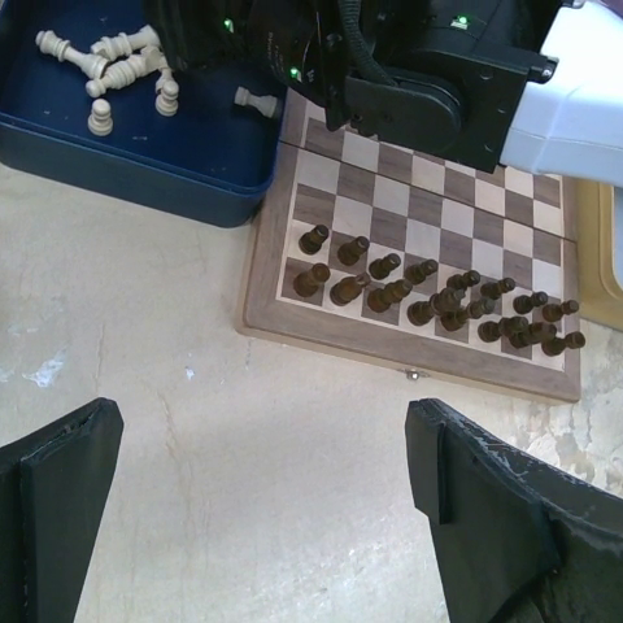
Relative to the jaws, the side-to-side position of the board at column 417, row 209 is 10.2 cm to the right.
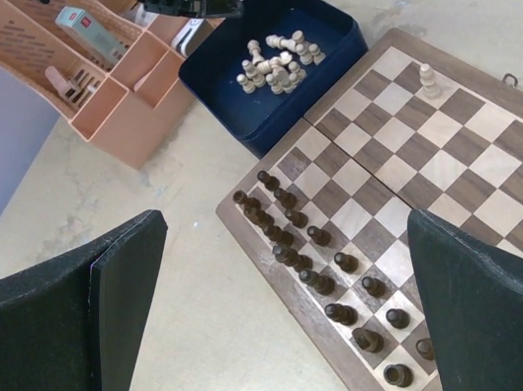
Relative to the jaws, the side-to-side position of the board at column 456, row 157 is 15.0 cm to the right.
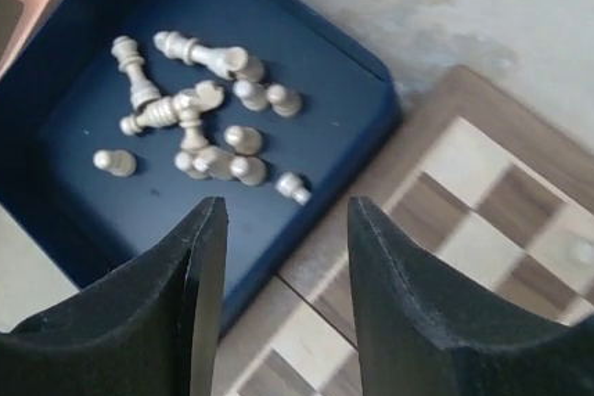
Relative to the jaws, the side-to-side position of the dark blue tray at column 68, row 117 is 14.2 cm to the left.
